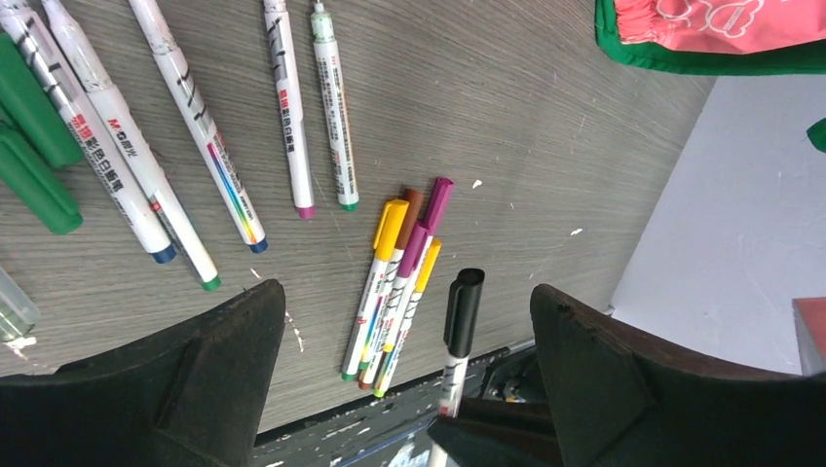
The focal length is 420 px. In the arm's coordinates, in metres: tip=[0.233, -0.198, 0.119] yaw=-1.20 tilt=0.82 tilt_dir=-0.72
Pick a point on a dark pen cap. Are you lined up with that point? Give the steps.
Dark pen cap: at (466, 287)
Spot straight below the gripper: (267, 196)
Gap right in the image: about 0.026 m
Gap up in the image: about -0.011 m
Image right, in the arm's axes = (cos(yaw), sin(yaw)) = (cos(-1.20), sin(-1.20)) = (0.362, -0.932)
Image up, in the arm's axes = (-sin(yaw), cos(yaw)) = (0.932, 0.362)
Move = gap right * image right + gap up * image up = 0.026 * (0.362, -0.932) + (-0.011) * (0.932, 0.362) = (-0.001, -0.028) m
New position = tip + move = (0.233, -0.198) + (-0.001, -0.028) = (0.232, -0.226) m
Length of the move = sqrt((-0.001)^2 + (-0.028)^2) = 0.028 m
Lined up (within 0.02 m)? 0.028 >= 0.02, so no
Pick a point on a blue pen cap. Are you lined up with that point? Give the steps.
Blue pen cap: at (165, 255)
Spot straight below the gripper: (267, 196)
Gap right in the image: about -0.054 m
Gap up in the image: about -0.009 m
Image right, in the arm's axes = (cos(yaw), sin(yaw)) = (cos(-1.20), sin(-1.20)) = (0.362, -0.932)
Image up, in the arm's axes = (-sin(yaw), cos(yaw)) = (0.932, 0.362)
Move = gap right * image right + gap up * image up = -0.054 * (0.362, -0.932) + (-0.009) * (0.932, 0.362) = (-0.028, 0.047) m
New position = tip + move = (0.233, -0.198) + (-0.028, 0.047) = (0.205, -0.151) m
Length of the move = sqrt((-0.028)^2 + 0.047^2) = 0.055 m
Lined up (within 0.02 m)? 0.055 >= 0.02, so no
